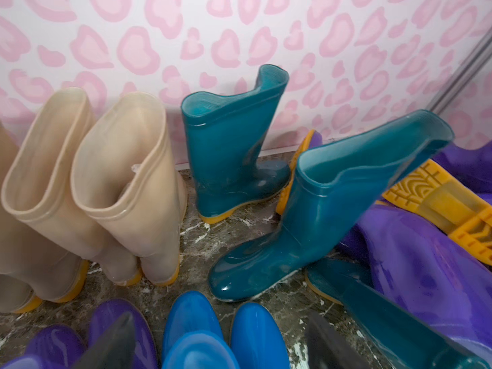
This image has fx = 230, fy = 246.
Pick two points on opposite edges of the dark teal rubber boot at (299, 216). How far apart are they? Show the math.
True size: about 34.6 cm
Edges: (214, 294), (416, 111)
Apparent size = sqrt((416 - 214)^2 + (294 - 111)^2) = 273 px
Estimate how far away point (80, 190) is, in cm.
19.7
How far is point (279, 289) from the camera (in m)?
0.413
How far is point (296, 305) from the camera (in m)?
0.398
